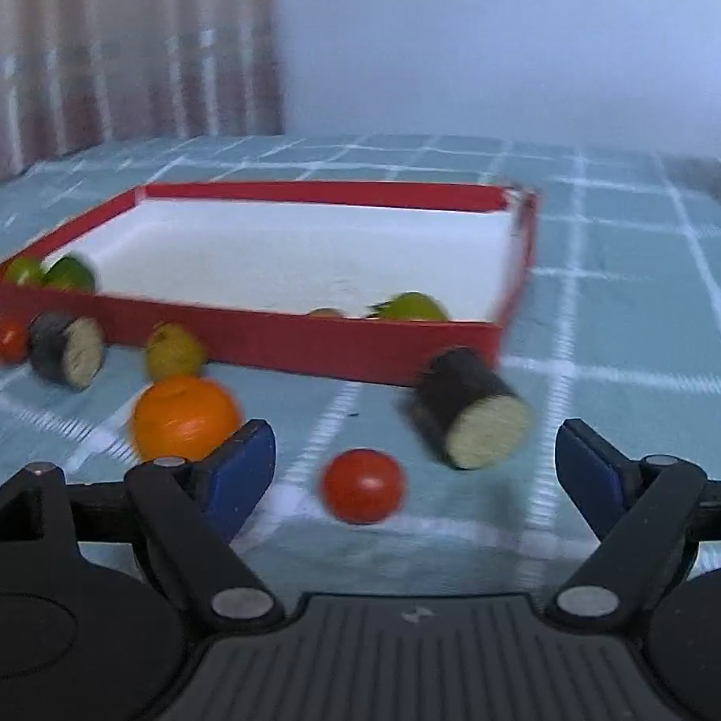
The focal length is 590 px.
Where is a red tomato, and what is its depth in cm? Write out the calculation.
Position in the image: (363, 486)
Edges: (318, 483), (406, 490)
Size in pixels = √((406 - 318)² + (490 - 483)²) = 88 px
True size ≈ 2.9 cm
Distance = focal length × true size / size in pixels = 590 × 2.9 / 88 = 19.4 cm
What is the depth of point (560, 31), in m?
1.051
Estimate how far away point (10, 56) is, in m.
0.868
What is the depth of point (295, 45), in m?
1.374
